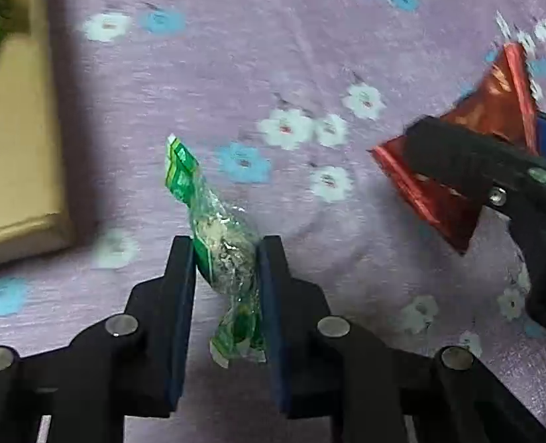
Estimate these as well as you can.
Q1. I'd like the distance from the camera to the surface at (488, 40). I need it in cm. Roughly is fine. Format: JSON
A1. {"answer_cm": 26}

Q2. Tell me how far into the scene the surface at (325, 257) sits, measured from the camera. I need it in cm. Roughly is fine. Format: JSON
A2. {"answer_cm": 18}

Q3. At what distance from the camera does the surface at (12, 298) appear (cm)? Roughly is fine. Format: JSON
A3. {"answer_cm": 14}

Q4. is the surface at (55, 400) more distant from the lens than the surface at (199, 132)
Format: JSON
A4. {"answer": false}

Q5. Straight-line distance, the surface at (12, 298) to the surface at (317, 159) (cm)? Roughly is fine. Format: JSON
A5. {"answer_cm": 15}

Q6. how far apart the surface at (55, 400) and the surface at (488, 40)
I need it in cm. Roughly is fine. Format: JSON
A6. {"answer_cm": 33}

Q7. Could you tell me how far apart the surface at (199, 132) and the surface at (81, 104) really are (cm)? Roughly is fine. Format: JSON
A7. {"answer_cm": 6}

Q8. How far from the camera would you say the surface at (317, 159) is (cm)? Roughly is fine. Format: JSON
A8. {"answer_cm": 20}

